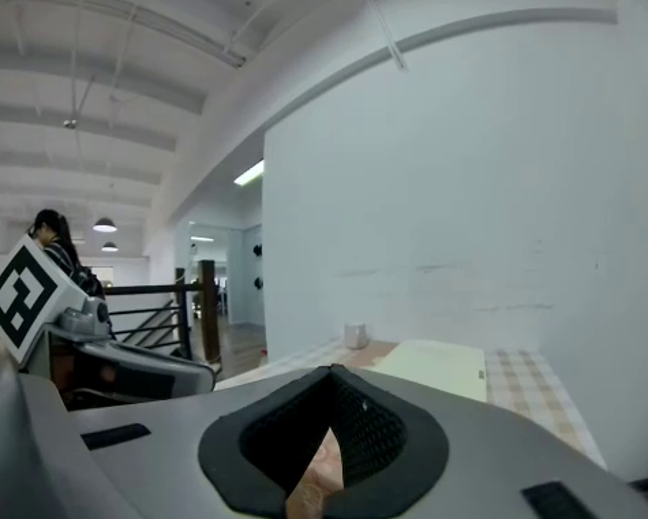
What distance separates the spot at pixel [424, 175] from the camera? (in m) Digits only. 0.680
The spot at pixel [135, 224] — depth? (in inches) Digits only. 159.4
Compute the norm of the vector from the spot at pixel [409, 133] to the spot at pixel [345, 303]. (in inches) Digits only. 29.6
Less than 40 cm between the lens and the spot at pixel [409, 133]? No.
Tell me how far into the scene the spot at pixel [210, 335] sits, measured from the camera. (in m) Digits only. 2.053
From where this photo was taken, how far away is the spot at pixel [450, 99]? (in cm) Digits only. 60.6
